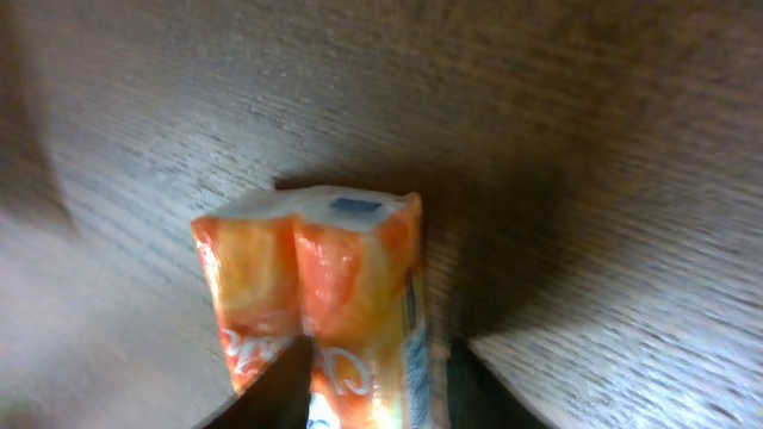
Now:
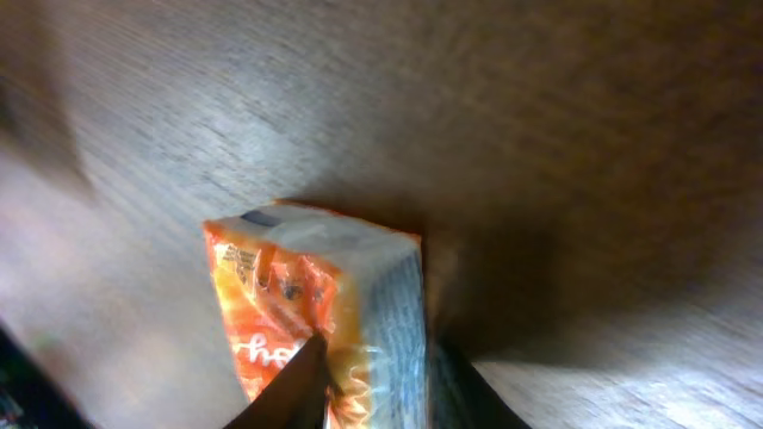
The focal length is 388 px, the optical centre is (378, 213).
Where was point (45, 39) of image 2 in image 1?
[22, 68]
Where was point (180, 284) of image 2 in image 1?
[174, 306]
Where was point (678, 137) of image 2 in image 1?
[657, 72]
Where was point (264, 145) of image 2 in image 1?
[262, 142]
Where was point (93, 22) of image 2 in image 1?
[77, 43]
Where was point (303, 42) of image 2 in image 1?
[299, 34]
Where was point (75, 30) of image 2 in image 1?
[57, 54]
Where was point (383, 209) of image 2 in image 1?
[388, 186]
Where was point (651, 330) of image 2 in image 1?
[656, 261]
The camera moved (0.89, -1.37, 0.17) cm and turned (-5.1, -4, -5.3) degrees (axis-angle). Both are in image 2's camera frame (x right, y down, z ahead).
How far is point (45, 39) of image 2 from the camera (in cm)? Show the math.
In image 1: (22, 68)
Lens distortion: small
Corrected for the turn = (22, 68) rotated by (5.1, 4, 5.3) degrees = (72, 6)
Parallax in y = 6 - 39 = -33 px
Pixels from centre = 6 - 213 = -207 px
Depth = (focal length * move down - pixels from centre * move ahead) / parallax = (388 * (-1.37) - (-207) * 0.17) / (-33) = (-531.56 - (-35.19)) / (-33) = -496.37 / (-33) = 15.0 cm
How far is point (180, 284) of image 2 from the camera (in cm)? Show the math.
In image 1: (174, 306)
Lens distortion: small
Corrected for the turn = (174, 306) rotated by (5.1, 4, 5.3) degrees = (204, 251)
Parallax in y = 251 - 284 = -33 px
Pixels from centre = 251 - 213 = 38 px
Depth = (focal length * move down - pixels from centre * move ahead) / parallax = (388 * (-1.37) - 38 * 0.17) / (-33) = (-531.56 - 6.46) / (-33) = -538.02 / (-33) = 16.3 cm
